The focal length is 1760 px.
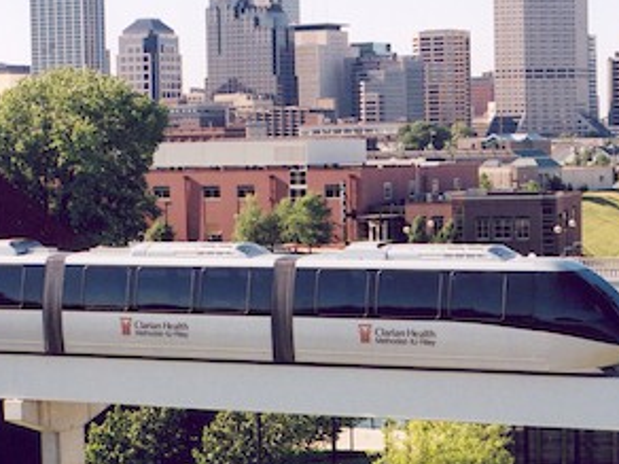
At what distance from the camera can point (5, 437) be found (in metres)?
59.5

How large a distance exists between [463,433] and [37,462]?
1585 cm

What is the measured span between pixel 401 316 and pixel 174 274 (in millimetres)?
5348

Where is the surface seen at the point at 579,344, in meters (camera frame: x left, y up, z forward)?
(-5.24, -2.18, 34.07)

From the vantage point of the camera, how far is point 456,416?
1391 inches

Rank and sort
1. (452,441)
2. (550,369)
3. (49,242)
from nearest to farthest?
(550,369) < (452,441) < (49,242)

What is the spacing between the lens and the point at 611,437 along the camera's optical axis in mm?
56891

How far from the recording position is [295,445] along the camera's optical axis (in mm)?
56446

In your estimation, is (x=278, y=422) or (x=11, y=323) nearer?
(x=11, y=323)

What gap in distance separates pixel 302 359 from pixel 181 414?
20982 millimetres

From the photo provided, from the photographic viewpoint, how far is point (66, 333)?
38808 mm

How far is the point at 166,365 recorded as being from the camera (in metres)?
37.8

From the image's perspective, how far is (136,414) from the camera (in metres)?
55.6

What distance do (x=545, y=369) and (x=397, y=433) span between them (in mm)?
24075

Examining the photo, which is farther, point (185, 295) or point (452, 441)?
point (452, 441)

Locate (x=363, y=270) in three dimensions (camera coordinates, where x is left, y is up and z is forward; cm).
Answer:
(-111, -78, 3609)

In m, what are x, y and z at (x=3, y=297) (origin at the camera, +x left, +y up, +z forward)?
(6.86, -1.47, 39.31)

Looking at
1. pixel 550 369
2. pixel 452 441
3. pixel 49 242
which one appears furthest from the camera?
pixel 49 242

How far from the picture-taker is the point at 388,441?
53.9 m

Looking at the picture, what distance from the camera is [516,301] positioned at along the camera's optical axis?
34755 mm

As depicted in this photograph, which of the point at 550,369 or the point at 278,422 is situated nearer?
the point at 550,369

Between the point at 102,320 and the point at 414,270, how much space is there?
23.7 feet

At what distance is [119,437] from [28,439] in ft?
20.9
